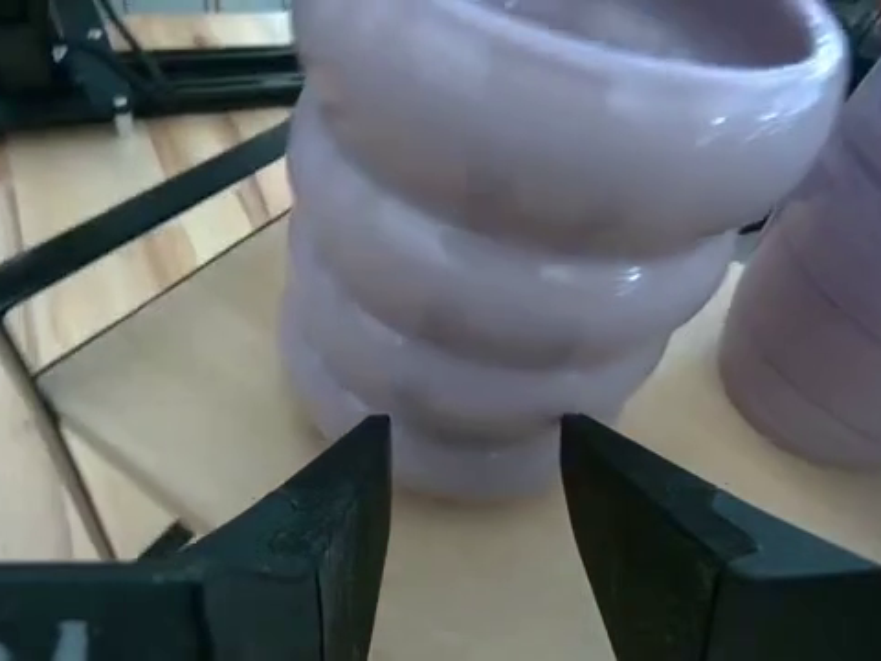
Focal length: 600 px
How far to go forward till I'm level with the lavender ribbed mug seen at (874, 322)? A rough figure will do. 3 cm.
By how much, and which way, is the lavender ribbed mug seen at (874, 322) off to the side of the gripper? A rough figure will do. Right 9 cm.
